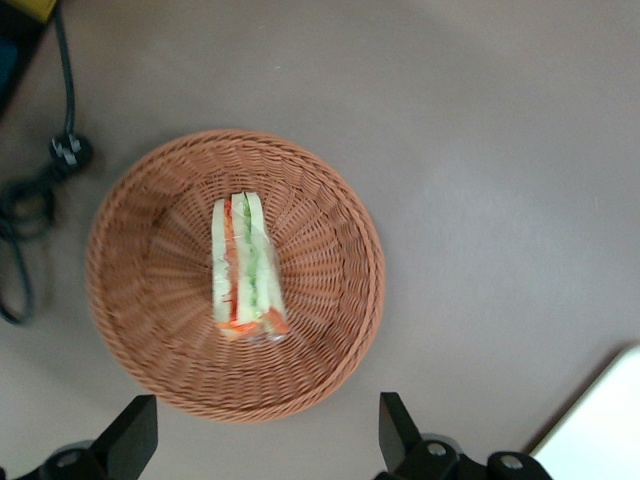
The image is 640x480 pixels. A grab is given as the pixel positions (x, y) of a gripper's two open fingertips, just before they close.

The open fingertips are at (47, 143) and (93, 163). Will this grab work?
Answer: Yes

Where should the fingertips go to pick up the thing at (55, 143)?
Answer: [[35, 141], [99, 178]]

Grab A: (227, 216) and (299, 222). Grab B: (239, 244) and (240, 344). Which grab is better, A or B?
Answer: B

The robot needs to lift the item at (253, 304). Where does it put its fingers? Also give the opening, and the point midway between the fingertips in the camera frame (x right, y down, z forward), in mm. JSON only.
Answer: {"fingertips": [[204, 296], [285, 276]], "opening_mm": 73, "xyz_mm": [-68, 36, 335]}

